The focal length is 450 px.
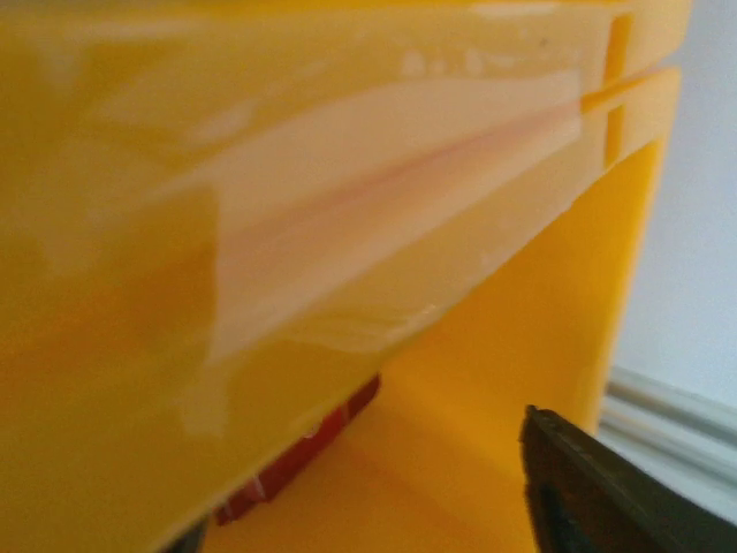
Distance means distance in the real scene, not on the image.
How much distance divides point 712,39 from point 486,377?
122mm

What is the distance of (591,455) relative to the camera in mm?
69

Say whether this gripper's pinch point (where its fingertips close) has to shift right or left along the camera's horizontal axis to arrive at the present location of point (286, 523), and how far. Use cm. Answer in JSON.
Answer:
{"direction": "left", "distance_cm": 2.2}

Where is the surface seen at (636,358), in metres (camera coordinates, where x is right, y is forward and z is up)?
(0.142, 0.235, -0.045)

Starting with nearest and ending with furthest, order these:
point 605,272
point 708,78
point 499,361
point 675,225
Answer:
1. point 605,272
2. point 499,361
3. point 708,78
4. point 675,225

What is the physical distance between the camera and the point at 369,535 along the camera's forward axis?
119 millimetres

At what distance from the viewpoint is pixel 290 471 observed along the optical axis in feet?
0.430

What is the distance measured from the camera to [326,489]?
0.431 feet

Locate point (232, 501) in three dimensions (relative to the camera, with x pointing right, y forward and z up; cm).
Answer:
(-3.5, 11.9, -6.1)

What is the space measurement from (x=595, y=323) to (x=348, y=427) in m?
0.086

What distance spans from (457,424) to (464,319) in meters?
0.038

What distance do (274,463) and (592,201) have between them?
4.04 inches

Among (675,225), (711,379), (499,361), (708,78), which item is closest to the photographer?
(499,361)

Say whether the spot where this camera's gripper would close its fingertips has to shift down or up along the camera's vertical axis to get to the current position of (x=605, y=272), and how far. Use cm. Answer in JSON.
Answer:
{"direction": "up", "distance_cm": 3.4}

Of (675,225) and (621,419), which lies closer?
(675,225)

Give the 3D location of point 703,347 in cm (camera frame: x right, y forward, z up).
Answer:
(15.4, 20.4, -3.4)

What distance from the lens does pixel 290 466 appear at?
13.0 cm

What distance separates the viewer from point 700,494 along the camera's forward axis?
0.706ft

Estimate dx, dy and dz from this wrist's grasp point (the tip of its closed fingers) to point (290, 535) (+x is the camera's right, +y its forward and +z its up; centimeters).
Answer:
(-2.1, 2.5, -3.6)

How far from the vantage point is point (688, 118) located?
0.498ft

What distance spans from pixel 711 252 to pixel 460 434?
127 millimetres

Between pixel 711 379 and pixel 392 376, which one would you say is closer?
pixel 392 376

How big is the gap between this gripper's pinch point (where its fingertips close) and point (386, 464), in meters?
0.048

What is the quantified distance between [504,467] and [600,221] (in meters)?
0.079

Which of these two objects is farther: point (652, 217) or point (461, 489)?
point (652, 217)

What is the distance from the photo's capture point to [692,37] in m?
0.138

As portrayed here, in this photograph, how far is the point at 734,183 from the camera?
15.5 centimetres
